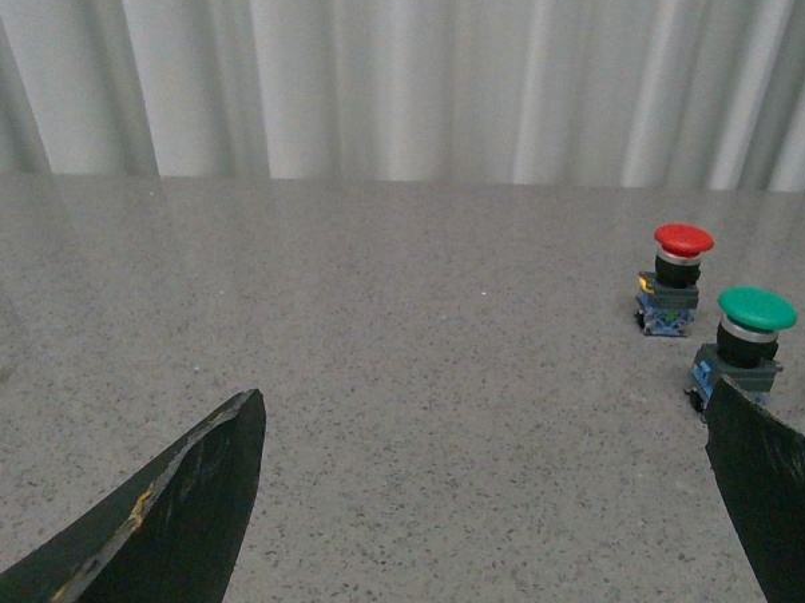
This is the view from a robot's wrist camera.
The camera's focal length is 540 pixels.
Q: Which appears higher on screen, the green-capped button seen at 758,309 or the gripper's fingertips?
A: The green-capped button seen at 758,309.
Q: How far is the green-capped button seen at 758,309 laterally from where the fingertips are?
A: 0.168 m to the right.
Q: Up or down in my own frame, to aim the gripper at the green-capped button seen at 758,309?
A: Down.
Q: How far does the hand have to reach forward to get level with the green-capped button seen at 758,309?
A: 0.162 m.
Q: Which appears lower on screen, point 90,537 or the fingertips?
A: Point 90,537.
